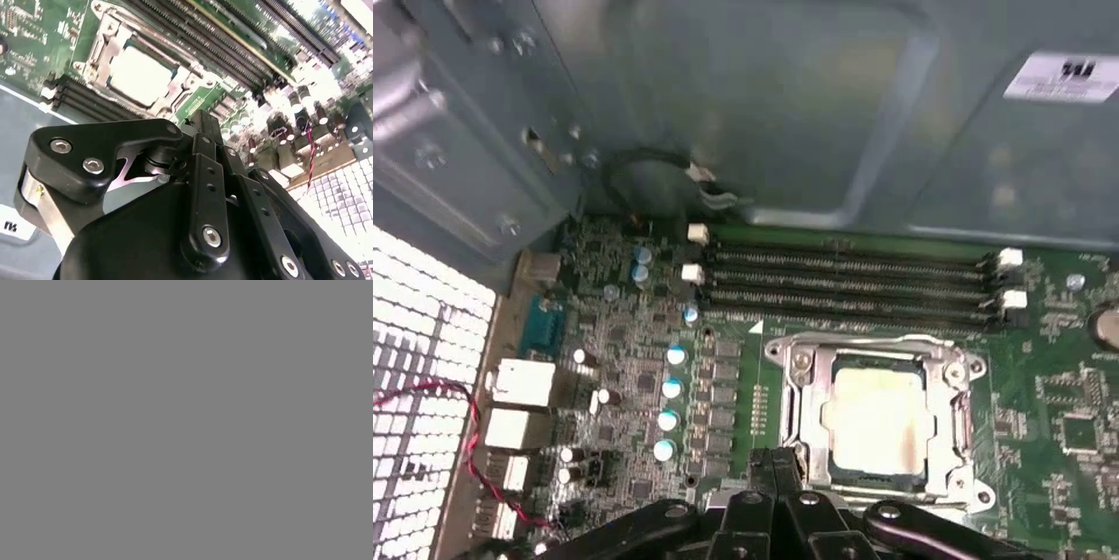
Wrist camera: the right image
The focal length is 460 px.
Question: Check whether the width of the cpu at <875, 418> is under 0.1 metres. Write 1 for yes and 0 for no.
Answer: 1

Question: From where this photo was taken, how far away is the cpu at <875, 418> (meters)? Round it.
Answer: It's roughly 0.20 metres from the lens.

